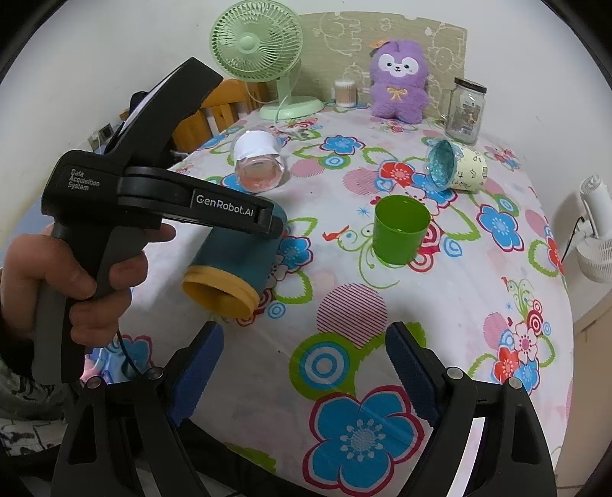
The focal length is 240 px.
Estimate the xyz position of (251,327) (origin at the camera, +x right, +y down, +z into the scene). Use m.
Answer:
(-0.046, 0.056, 0.193)

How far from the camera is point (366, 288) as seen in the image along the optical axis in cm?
20.3

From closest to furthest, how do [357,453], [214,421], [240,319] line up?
[357,453] < [214,421] < [240,319]

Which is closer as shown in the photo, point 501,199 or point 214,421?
point 214,421

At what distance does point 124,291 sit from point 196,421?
0.390ft

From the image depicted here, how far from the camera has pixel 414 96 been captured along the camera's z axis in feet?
1.241

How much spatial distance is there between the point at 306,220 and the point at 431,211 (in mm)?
153

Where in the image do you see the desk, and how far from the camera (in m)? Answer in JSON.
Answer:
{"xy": [344, 306], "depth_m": 0.196}

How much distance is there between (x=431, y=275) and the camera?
0.201 metres

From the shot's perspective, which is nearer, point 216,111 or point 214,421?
point 214,421

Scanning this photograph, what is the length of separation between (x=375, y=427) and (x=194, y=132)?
3.493ft

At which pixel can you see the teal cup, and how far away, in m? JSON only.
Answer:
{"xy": [239, 260], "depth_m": 0.169}

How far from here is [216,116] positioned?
69.9 cm

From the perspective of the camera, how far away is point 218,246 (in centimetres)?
17.2

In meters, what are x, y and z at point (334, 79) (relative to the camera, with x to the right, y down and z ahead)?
(0.084, -0.498, 0.499)

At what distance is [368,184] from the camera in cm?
29.3

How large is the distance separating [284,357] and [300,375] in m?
0.020

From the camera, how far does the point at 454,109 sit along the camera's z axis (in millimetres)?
332

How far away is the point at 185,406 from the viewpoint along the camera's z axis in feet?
0.215
